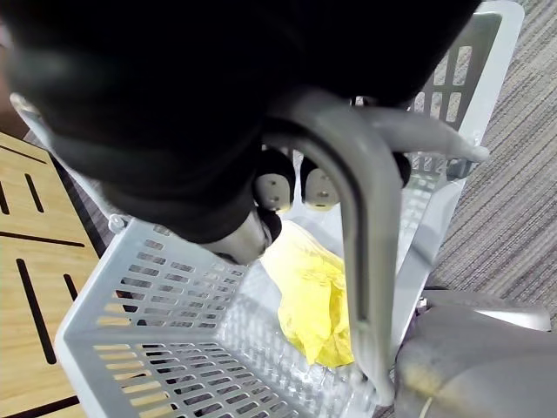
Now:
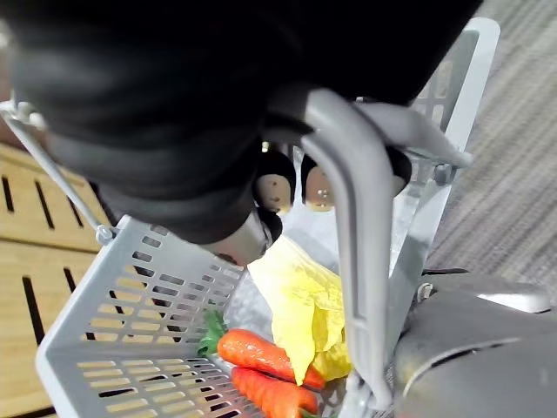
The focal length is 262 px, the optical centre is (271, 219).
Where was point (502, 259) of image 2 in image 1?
[513, 256]
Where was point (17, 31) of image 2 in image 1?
on the gripper
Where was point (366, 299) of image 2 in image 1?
on the gripper
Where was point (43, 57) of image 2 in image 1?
on the gripper
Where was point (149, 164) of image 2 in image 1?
on the gripper
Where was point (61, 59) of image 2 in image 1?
on the gripper
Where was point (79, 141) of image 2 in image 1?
on the gripper
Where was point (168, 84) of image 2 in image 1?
on the gripper
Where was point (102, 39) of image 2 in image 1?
on the gripper
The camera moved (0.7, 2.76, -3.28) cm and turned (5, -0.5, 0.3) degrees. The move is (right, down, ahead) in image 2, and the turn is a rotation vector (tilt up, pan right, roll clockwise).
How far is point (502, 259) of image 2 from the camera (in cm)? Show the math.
Same point in image 1: (513, 256)
Lens distortion: small
Without the rotation = (513, 256) rotated by (-5, 0.5, -0.3) degrees = (522, 279)
Parallax in x = 522 - 502 = 20 px
Pixels from centre = 522 - 271 = 251 px
Depth = (focal length * move right - pixels from centre * move ahead) / parallax = (262 * 0.7 - 251 * (-3.28)) / 20 = (183.4 - (-823.28)) / 20 = 1006.68 / 20 = 50.3 cm
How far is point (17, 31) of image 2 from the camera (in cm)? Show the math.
Same point in image 1: it moves with the camera, so can't triangulate
Depth ~ 3.9 cm
